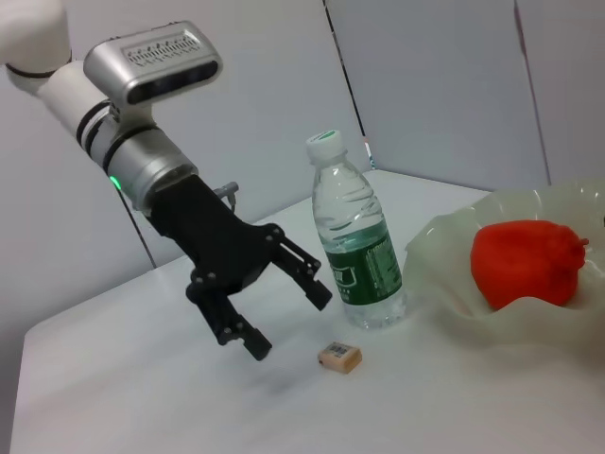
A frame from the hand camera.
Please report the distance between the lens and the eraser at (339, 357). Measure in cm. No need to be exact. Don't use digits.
Forty-seven centimetres.

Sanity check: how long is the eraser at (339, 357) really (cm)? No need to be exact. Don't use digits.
Four centimetres.

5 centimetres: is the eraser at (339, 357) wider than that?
No.

